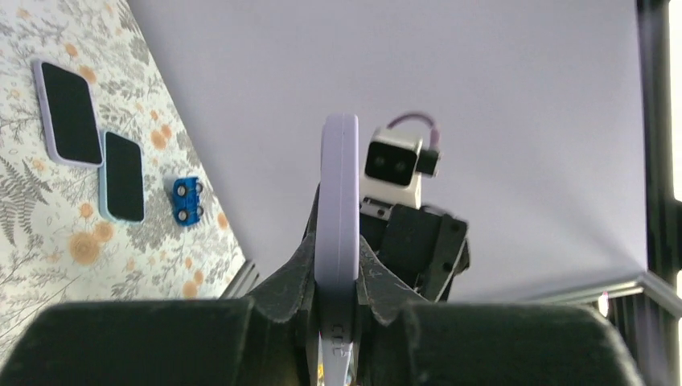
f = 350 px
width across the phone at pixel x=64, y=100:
77 millimetres
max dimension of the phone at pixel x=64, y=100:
151 millimetres
